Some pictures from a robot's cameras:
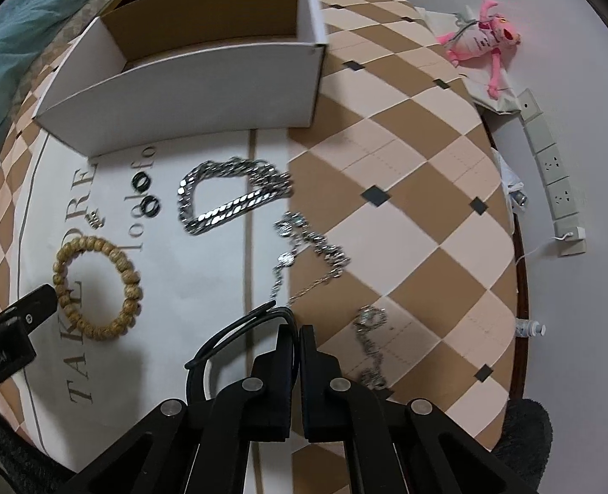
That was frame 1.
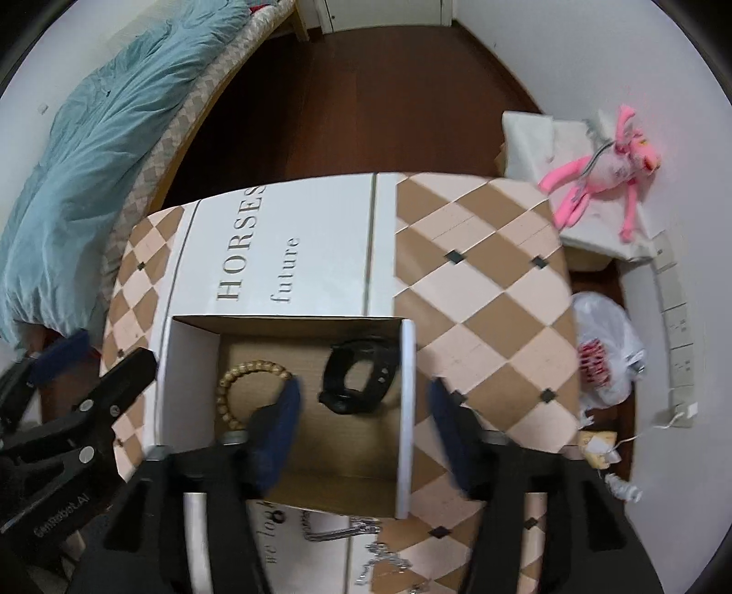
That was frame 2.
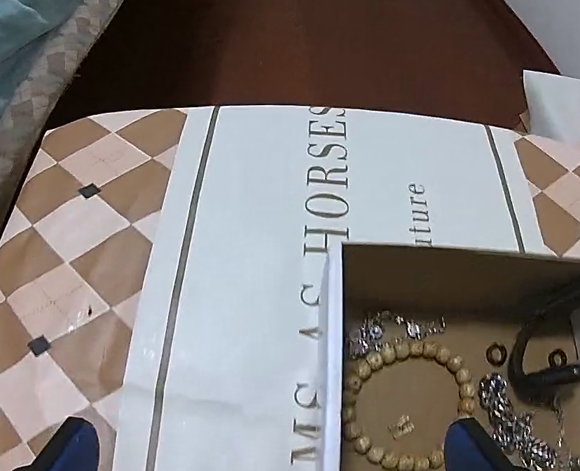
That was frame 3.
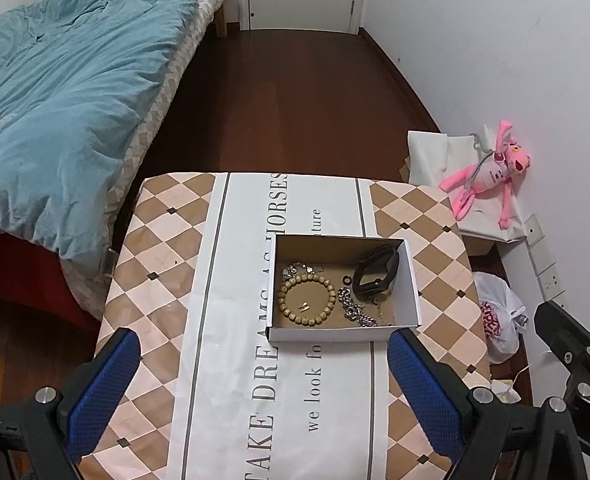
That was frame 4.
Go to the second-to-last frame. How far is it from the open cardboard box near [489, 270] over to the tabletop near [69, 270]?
I'd say 0.254m.
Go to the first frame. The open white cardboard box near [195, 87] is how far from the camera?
The open white cardboard box near [195, 87] sits about 0.113m away.
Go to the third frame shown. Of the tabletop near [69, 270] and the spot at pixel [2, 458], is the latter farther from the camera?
No
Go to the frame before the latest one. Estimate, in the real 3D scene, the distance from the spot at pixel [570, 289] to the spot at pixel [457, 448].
My estimate is 0.159m.
